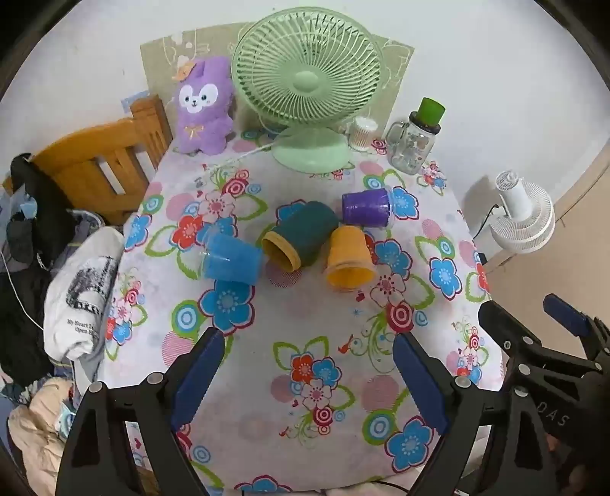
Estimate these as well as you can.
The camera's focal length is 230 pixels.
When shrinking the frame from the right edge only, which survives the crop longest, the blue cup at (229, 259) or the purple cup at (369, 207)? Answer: the blue cup
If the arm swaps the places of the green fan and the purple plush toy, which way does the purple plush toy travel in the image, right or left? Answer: right
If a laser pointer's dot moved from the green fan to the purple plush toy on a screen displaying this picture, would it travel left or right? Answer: left
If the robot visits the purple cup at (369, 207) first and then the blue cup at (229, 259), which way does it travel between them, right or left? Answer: left
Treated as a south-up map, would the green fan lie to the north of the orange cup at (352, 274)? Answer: no
